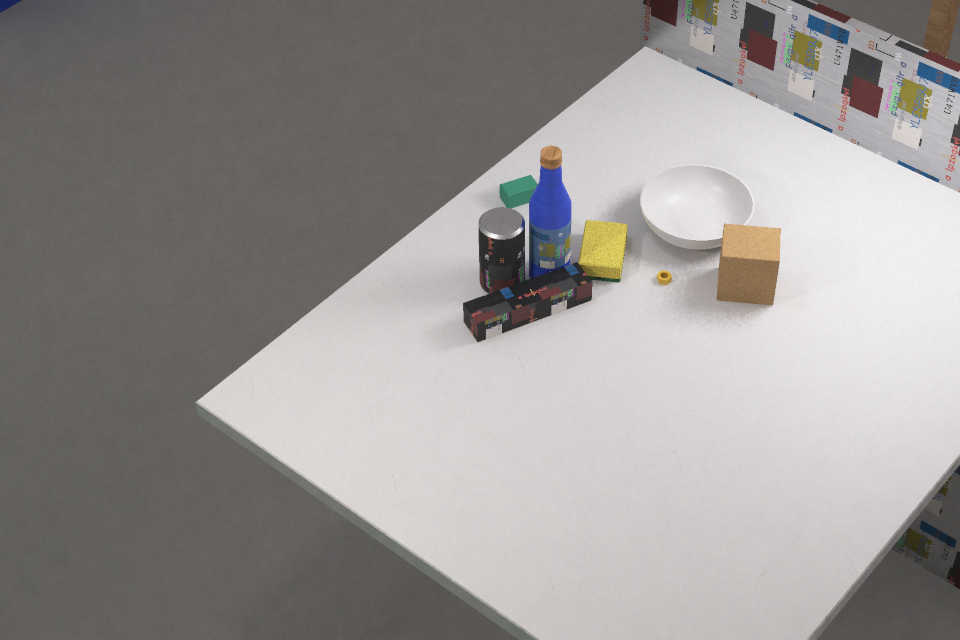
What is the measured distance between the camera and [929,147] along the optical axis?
2.513m

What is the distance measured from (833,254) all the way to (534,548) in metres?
0.695

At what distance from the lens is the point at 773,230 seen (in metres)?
2.345

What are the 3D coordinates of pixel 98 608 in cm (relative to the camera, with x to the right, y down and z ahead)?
(-71.1, 53.8, 307.6)

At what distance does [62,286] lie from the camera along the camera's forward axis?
12.058 ft

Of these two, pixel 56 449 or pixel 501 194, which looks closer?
pixel 501 194

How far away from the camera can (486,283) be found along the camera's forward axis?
2.375m

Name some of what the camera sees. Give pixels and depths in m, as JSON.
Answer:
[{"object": "box", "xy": [749, 264], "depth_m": 2.313}, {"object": "sponge", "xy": [603, 250], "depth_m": 2.406}]

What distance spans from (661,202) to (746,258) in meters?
0.235

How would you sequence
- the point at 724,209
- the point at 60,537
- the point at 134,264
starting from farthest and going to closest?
the point at 134,264, the point at 60,537, the point at 724,209

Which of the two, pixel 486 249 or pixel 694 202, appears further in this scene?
pixel 694 202

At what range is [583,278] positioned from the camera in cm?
235.4

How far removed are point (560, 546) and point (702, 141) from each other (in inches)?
32.55

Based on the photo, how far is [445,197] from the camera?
151.91 inches

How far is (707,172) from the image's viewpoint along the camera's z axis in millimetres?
2505

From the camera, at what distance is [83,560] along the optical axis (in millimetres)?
3153

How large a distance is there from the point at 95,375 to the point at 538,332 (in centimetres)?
146.1

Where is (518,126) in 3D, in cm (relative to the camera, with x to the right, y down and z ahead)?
(9.4, -47.3, 403.5)
